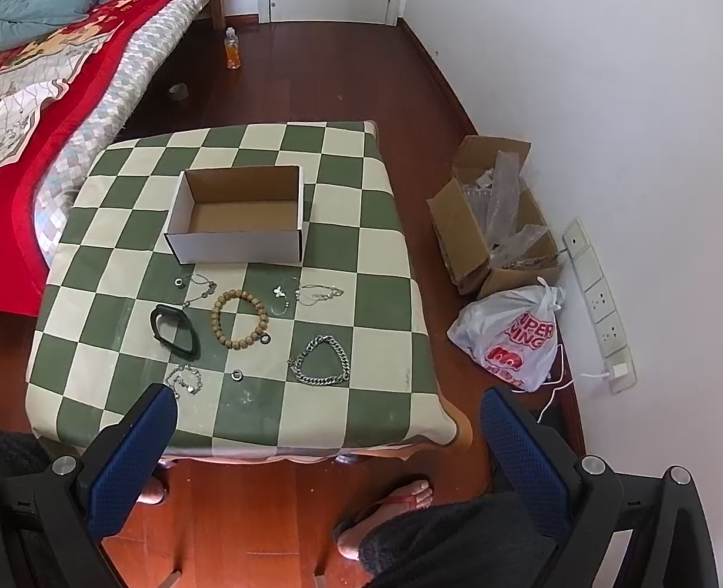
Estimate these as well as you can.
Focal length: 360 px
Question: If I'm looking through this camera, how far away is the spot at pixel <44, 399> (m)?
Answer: I'd estimate 0.341 m.

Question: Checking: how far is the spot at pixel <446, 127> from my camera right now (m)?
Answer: I'd estimate 1.461 m.

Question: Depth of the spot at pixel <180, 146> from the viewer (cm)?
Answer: Estimated at 59.0 cm.

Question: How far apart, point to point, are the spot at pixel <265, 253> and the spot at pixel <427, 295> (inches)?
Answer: Roughly 25.4 in.

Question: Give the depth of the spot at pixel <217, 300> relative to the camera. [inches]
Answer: Close to 17.8 in.

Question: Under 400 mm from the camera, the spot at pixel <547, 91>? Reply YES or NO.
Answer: NO

